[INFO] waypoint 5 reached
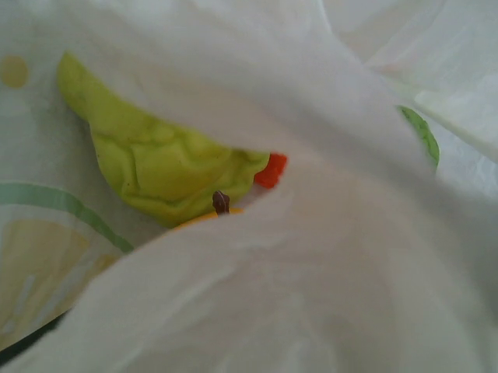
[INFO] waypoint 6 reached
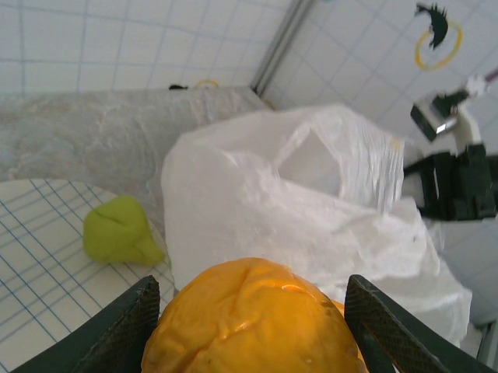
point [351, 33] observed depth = 63.9 cm
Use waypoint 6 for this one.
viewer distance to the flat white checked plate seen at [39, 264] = 30.5 cm
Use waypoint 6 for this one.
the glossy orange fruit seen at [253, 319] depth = 6.9 cm
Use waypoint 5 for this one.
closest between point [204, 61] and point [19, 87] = Point [19, 87]
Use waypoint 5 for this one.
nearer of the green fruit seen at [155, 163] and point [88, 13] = The green fruit seen at [155, 163]
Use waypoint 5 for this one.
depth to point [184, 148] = 11.1 cm
